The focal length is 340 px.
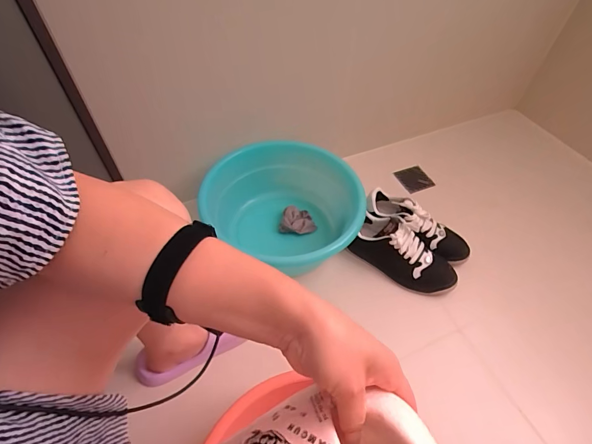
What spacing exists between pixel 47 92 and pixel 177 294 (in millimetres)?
443

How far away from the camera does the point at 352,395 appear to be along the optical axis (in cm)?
24.4

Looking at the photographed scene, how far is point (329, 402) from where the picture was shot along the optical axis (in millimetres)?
278

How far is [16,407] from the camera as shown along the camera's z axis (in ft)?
1.07

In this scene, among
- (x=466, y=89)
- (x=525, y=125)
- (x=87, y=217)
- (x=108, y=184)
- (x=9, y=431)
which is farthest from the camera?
(x=466, y=89)

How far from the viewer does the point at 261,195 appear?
93.8 centimetres

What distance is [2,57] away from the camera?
45.5 cm

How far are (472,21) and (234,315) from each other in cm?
125.3

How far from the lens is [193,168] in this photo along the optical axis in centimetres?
93.4

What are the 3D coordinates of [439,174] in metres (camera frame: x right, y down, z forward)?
(0.461, -0.152, 1.110)

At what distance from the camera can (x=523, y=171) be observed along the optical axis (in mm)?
1064

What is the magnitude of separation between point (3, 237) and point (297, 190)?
2.469 feet

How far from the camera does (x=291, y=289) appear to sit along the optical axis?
0.848 feet

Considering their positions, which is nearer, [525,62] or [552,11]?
[552,11]

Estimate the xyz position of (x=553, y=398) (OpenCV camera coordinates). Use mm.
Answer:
(638, 438, 851)

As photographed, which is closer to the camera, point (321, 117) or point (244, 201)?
point (244, 201)

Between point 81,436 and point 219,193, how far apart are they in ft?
2.04

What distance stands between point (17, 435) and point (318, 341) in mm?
303

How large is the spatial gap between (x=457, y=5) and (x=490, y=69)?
369 mm

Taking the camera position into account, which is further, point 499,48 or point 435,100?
point 435,100

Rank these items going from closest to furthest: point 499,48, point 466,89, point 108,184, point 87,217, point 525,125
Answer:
point 87,217 < point 108,184 < point 525,125 < point 499,48 < point 466,89

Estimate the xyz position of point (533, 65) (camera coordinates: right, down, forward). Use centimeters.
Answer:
(87.5, -57.9, 127.1)

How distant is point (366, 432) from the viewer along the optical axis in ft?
0.88
